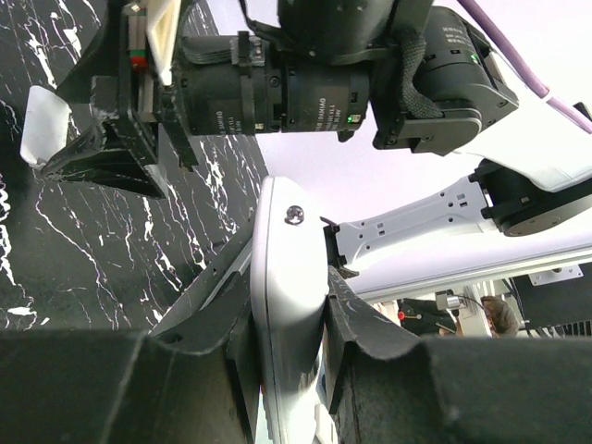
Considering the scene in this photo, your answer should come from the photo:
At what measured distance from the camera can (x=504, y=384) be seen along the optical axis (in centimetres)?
3.1

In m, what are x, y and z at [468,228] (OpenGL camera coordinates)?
(0.201, -0.003, -0.422)

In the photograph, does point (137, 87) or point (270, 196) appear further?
point (137, 87)

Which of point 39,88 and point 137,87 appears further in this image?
point 39,88

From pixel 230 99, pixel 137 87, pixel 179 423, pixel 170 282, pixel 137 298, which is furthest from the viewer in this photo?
pixel 170 282

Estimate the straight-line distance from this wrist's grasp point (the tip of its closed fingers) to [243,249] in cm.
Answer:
41.0

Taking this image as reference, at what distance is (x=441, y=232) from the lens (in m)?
0.438

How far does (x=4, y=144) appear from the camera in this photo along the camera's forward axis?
0.755 ft

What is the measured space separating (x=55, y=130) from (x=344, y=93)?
0.668 feet

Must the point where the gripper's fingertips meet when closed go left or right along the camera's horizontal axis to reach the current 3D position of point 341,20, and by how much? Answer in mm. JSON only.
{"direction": "right", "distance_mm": 22}

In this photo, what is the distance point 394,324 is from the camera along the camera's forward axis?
85 mm

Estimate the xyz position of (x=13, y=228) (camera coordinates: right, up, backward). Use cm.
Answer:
(-17.7, -0.2, -22.2)

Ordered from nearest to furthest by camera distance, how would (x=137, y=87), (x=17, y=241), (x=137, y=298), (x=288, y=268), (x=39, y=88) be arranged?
1. (x=288, y=268)
2. (x=137, y=87)
3. (x=17, y=241)
4. (x=39, y=88)
5. (x=137, y=298)

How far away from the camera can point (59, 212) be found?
0.257 meters

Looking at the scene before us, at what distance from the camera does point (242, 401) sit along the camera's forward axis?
67mm

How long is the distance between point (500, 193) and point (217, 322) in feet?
1.334

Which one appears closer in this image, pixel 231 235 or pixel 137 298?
pixel 137 298

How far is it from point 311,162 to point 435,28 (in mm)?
601

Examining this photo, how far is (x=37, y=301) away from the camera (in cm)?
22.5

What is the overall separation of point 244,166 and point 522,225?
0.434 m

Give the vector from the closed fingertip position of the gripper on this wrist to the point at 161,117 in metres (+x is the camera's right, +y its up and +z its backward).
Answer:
(-0.066, 0.073, -0.030)

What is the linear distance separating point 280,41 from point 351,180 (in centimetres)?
64.3

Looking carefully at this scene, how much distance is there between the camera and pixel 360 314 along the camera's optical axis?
8.9 centimetres

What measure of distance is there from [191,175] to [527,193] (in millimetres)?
385

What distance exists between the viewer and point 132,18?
6.69 inches

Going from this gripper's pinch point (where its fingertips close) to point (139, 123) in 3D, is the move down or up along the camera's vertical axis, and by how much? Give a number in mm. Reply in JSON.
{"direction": "up", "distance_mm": 68}

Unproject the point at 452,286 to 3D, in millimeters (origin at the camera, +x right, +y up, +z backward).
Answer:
(369, -144, -852)
